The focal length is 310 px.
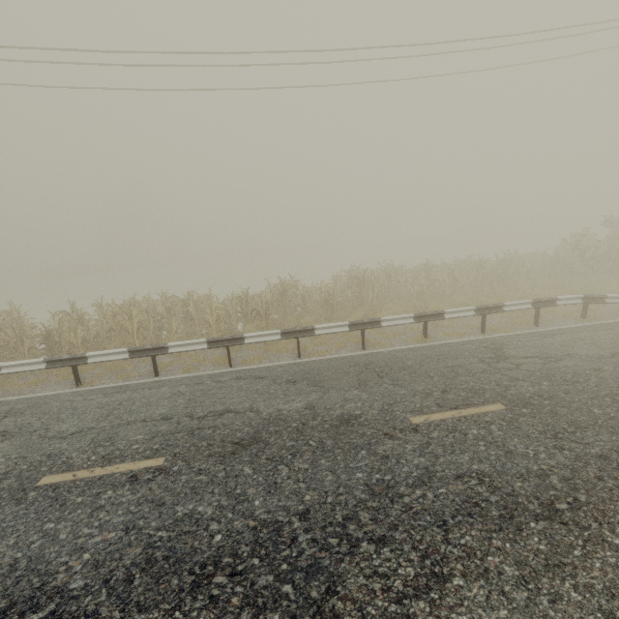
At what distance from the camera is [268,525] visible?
363 centimetres

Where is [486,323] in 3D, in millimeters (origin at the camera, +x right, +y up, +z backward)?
(6402, -506, -11164)

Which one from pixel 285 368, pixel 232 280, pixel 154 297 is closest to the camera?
pixel 285 368

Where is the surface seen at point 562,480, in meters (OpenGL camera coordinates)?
(3.23, -2.18, -3.95)

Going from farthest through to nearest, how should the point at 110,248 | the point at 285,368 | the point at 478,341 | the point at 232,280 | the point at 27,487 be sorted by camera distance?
the point at 110,248 > the point at 232,280 > the point at 478,341 > the point at 285,368 > the point at 27,487

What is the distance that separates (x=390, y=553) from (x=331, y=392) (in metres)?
3.47

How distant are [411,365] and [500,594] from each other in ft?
16.6

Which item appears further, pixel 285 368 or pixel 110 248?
pixel 110 248

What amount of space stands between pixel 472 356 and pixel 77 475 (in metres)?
8.42

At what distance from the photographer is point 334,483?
13.7 ft

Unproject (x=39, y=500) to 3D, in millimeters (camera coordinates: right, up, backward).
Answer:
(-3709, -2621, -4246)

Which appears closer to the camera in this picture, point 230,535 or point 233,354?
point 230,535

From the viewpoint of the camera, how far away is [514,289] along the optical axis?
15.9m

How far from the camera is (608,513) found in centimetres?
349

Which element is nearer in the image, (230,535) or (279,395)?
(230,535)

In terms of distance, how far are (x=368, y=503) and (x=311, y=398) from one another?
2.69m

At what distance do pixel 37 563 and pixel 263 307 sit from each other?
349 inches

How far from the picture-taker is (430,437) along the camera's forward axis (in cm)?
490

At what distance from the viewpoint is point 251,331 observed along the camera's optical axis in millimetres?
11055
